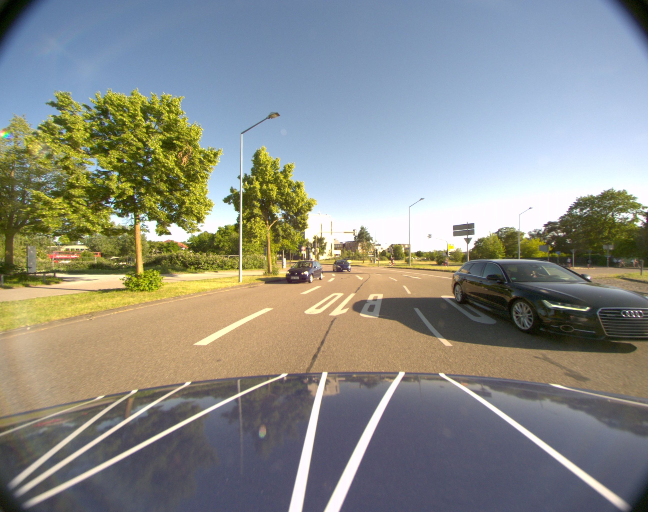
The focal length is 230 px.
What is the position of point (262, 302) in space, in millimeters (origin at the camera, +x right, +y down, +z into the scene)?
(-2356, 1661, 8531)

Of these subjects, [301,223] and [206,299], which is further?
[301,223]

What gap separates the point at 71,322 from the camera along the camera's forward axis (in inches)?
232

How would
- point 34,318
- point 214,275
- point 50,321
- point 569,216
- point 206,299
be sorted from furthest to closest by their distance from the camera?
point 569,216 → point 214,275 → point 206,299 → point 34,318 → point 50,321

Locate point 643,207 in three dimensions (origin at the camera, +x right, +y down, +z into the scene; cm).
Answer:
(8048, -1298, 5753)

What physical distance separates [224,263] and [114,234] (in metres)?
17.8

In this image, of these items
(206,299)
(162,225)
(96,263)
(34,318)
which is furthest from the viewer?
(96,263)

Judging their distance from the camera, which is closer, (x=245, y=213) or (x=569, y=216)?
(x=245, y=213)

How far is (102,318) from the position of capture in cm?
638

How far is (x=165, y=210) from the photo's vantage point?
1160cm

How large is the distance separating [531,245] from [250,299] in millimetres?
102149

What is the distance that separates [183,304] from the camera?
8591 mm

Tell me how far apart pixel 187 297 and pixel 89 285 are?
26.7 ft

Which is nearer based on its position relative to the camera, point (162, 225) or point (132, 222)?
point (132, 222)

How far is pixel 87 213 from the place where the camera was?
25.7 ft

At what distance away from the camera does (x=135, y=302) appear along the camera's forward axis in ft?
27.8

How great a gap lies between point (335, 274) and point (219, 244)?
49049mm

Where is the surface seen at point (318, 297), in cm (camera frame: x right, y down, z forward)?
(-28, 166, 979)

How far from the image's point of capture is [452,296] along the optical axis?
7948 mm

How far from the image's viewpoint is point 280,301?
8.93 metres

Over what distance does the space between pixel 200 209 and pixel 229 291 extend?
13.9 ft

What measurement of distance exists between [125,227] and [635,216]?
4031 inches

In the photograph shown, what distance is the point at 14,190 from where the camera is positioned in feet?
35.7
